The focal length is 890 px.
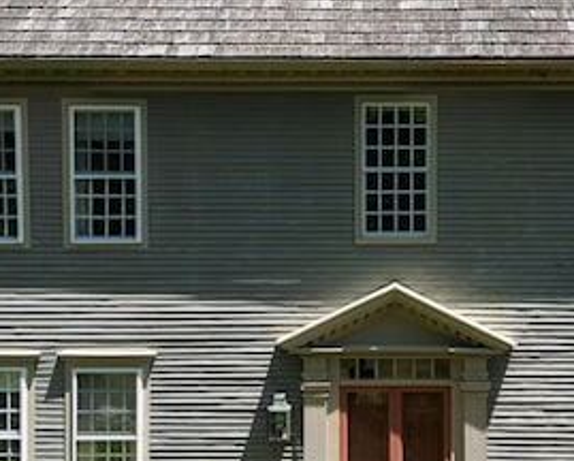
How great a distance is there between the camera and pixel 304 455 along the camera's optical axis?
10.6 meters

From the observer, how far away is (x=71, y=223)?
34.8 ft

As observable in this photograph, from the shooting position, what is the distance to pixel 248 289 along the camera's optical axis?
10518 mm

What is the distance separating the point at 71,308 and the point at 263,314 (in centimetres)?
221

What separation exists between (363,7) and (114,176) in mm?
3485

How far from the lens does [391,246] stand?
33.7ft

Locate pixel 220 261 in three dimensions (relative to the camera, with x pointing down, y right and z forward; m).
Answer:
(0.34, -0.74, 10.50)

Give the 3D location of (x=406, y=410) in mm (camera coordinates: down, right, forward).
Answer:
(2119, 1429, 10628)

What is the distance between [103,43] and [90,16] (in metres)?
0.50

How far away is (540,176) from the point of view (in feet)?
32.8

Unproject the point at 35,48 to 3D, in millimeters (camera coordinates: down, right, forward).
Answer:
(-2056, -2791, 10179)

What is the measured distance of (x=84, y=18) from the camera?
10391mm

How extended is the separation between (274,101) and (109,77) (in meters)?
1.88

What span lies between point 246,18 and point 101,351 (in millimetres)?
4182

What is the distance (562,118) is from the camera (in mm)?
9901

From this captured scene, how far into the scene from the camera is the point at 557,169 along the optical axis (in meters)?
9.96

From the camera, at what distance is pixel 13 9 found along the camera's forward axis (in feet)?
34.6

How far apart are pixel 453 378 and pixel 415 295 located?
1.19 m
